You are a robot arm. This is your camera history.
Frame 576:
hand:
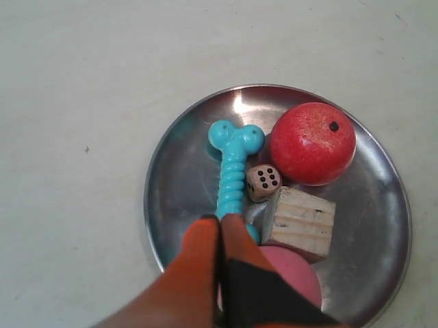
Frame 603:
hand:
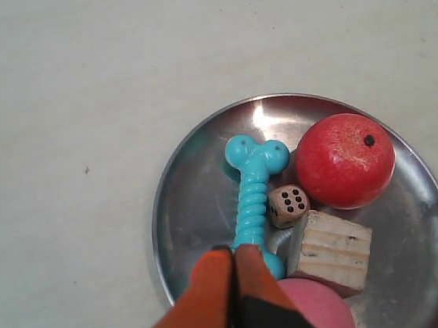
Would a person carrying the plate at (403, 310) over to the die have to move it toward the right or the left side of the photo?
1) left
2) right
1)
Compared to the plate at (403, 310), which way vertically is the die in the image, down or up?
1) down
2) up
2)
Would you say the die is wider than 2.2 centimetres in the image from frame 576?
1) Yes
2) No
1)
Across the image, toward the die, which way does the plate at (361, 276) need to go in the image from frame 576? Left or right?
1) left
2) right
1)
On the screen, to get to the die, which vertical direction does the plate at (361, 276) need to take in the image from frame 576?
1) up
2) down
1)
